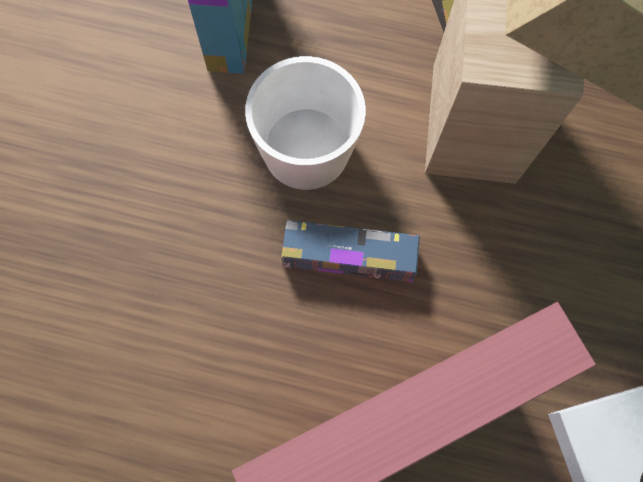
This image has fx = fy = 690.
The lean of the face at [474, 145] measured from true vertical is 0°.
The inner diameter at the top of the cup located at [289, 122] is 0.058 metres.
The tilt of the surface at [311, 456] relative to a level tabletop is 0°.
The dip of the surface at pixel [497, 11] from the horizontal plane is 0°.
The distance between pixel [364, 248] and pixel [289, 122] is 0.094 metres.
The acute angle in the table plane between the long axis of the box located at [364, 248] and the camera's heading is 85°.
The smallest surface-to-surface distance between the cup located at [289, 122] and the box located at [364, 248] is 0.023 metres.
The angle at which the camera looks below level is 73°.
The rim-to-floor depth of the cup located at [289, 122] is 0.046 metres.
